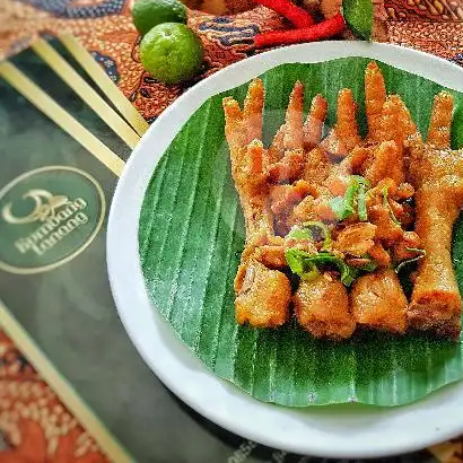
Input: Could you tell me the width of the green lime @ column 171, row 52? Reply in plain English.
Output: Around 3.6cm, I'd say.
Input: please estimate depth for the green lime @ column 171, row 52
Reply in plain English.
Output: Estimated at 56.8cm.
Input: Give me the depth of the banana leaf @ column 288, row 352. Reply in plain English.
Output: It's 46.7cm away.
